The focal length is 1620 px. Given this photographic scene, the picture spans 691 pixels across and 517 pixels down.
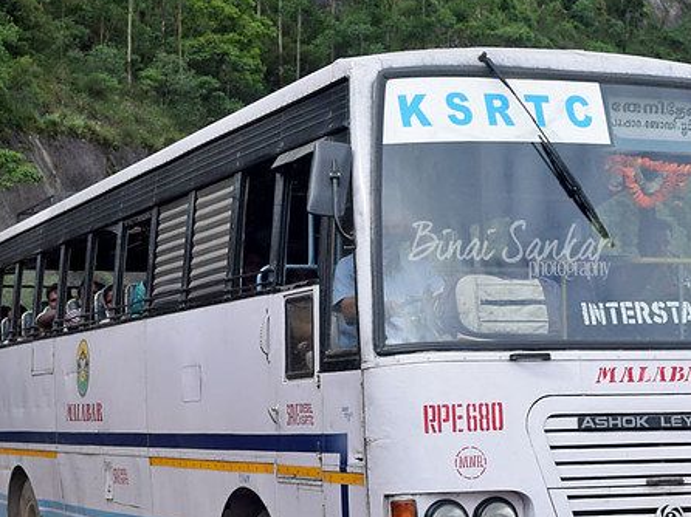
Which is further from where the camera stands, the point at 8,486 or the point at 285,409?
the point at 8,486

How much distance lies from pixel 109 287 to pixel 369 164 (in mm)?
4600

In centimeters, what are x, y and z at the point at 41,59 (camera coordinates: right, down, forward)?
(-1003, -656, 5431)

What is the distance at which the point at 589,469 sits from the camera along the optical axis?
745 centimetres

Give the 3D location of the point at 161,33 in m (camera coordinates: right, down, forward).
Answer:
(-6.76, -8.31, 60.64)

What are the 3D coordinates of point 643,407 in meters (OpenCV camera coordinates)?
(1.40, 0.70, 7.55)

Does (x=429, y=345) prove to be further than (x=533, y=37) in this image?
No

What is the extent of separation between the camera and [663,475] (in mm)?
7548

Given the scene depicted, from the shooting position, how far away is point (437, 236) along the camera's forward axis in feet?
25.1

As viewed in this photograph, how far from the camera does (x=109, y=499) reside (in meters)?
11.8

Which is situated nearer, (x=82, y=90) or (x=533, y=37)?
(x=82, y=90)

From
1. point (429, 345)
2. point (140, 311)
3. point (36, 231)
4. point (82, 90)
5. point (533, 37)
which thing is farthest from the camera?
point (533, 37)

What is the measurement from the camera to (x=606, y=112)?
26.5 ft

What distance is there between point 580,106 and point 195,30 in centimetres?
5423

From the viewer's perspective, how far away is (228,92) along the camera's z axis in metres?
61.2

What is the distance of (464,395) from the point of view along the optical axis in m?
7.37

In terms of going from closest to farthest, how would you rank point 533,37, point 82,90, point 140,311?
point 140,311, point 82,90, point 533,37

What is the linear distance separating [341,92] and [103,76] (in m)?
47.3

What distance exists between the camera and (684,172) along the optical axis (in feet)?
26.5

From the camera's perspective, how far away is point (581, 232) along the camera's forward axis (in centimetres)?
773

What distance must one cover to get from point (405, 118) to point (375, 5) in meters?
59.3

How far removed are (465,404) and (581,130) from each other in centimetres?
157

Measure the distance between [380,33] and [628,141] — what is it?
58.1 m
